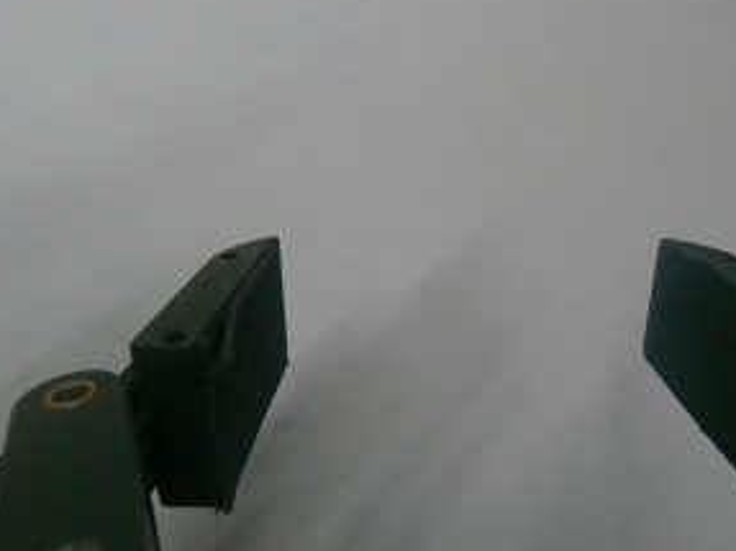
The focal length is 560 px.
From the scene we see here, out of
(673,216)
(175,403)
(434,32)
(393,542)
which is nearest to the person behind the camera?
(175,403)

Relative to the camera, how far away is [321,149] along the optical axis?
6.28 inches

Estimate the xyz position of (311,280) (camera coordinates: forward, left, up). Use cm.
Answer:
(14.1, 1.4, -0.1)

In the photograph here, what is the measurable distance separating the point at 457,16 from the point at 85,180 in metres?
0.133

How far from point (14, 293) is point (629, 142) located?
18.0 cm

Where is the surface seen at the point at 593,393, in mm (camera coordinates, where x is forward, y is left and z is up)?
(136, -57, -30)

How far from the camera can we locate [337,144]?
16.1 cm

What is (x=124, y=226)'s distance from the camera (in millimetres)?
141

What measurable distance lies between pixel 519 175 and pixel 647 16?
11.0 cm

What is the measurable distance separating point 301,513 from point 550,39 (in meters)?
0.176

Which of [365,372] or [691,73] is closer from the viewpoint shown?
[365,372]

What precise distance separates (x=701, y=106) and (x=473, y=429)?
152 mm

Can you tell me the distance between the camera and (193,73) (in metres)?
0.165

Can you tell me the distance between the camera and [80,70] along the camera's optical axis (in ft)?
0.525

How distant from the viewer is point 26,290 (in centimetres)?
13.1

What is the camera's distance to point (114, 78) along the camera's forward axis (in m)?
0.160

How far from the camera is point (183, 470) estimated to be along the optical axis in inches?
2.83

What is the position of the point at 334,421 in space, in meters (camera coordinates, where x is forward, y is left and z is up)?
(0.126, 0.007, -0.033)

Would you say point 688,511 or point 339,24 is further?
point 339,24

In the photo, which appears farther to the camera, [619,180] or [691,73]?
[691,73]

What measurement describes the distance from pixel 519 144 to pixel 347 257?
69 mm

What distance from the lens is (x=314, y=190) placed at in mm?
153

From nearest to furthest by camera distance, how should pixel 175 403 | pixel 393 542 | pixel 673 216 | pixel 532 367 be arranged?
pixel 175 403 → pixel 393 542 → pixel 532 367 → pixel 673 216
